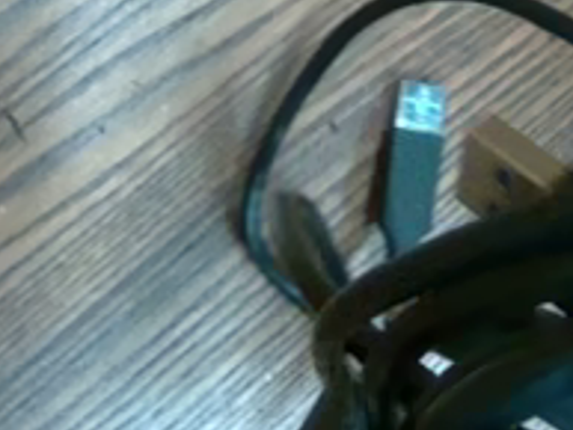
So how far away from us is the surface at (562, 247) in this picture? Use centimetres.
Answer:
9.5 centimetres
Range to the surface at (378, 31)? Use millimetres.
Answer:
240 millimetres
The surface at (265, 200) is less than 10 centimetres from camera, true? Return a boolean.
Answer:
false
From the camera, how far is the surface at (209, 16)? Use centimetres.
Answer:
22.6 centimetres
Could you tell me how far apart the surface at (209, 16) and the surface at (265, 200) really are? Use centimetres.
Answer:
4.7 centimetres
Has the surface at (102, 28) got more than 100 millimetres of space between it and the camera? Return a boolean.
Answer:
true
